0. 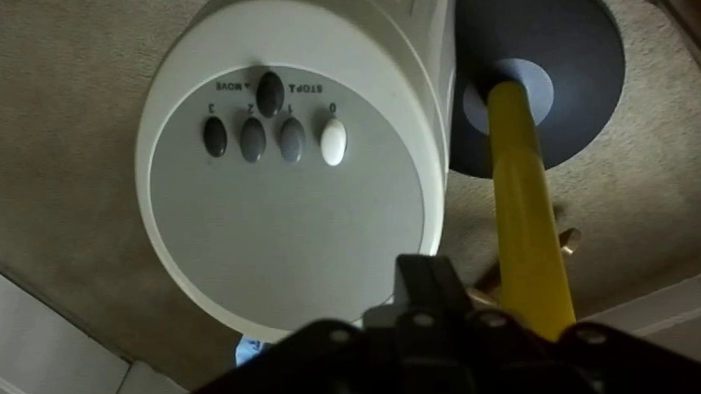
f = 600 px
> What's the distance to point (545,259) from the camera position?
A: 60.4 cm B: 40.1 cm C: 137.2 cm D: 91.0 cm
A
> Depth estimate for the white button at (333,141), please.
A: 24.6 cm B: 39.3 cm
A
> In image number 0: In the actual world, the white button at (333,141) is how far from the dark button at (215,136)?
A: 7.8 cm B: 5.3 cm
B
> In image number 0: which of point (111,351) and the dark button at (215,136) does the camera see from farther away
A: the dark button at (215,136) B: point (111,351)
B
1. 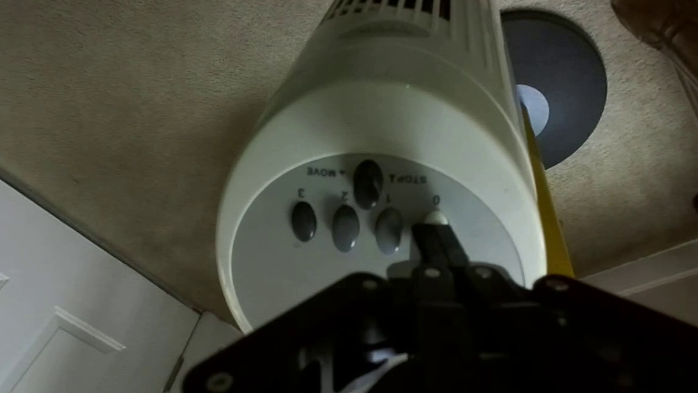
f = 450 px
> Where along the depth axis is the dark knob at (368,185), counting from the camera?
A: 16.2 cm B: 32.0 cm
A
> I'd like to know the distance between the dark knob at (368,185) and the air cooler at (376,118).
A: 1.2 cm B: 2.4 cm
B
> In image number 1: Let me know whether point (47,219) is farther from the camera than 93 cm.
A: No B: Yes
B
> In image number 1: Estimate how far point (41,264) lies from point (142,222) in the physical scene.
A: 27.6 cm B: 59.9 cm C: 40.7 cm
A
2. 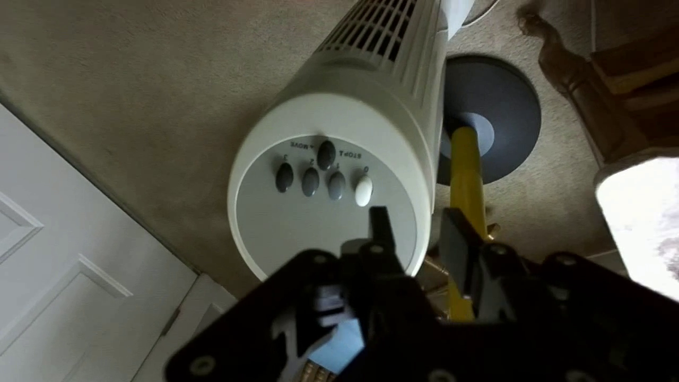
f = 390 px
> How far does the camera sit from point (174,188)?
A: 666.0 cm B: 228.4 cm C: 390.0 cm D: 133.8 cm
D
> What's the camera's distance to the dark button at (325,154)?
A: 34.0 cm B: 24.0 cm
B
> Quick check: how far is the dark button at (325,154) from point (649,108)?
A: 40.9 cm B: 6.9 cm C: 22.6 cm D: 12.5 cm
A
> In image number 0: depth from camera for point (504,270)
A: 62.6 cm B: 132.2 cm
A
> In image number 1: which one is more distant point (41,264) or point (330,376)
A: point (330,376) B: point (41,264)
B
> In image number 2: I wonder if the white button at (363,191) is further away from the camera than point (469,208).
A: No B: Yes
A
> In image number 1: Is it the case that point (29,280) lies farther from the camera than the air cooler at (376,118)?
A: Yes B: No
A
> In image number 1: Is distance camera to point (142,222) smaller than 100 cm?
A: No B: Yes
A
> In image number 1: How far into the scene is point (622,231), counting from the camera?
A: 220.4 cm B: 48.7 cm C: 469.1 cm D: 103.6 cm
D
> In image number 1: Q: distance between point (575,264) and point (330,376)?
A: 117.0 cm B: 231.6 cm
A
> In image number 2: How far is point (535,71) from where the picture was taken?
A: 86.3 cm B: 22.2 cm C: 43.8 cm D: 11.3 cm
A
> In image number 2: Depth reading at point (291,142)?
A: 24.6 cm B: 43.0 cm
A
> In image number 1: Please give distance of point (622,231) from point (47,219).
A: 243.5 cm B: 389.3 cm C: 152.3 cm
C
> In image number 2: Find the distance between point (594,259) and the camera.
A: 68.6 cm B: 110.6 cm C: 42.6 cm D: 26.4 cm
B
